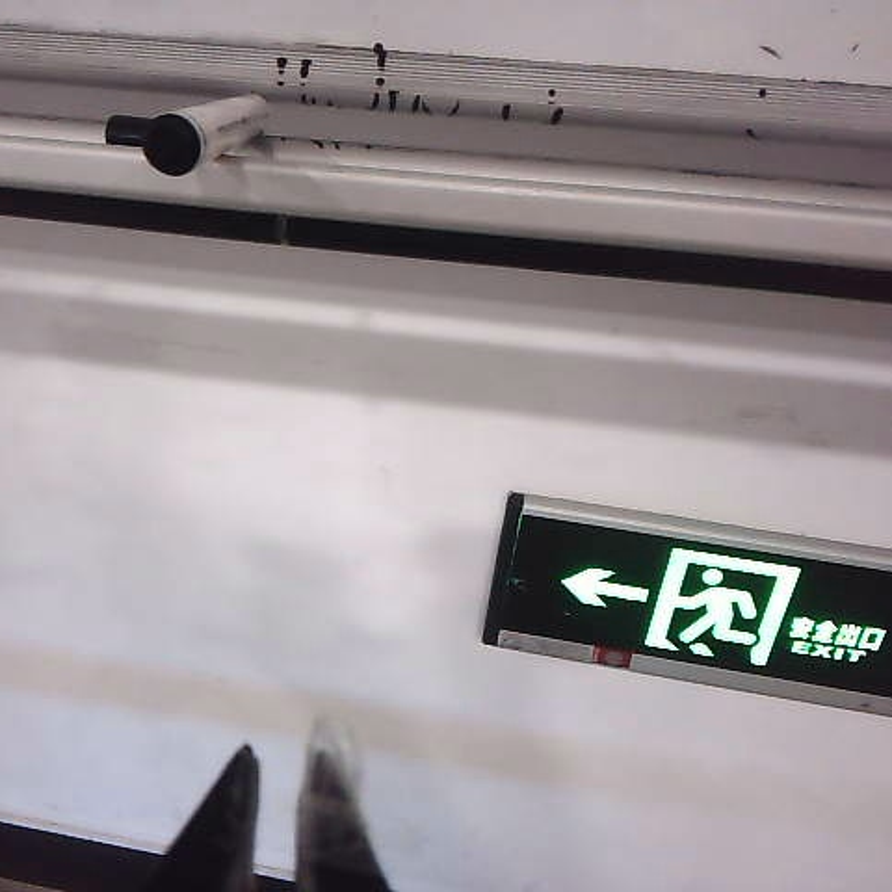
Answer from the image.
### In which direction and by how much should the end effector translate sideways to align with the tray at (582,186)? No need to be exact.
84 mm right.

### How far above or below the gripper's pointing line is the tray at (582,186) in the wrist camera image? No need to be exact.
49 mm up.

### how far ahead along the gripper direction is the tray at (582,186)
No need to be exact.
197 mm.

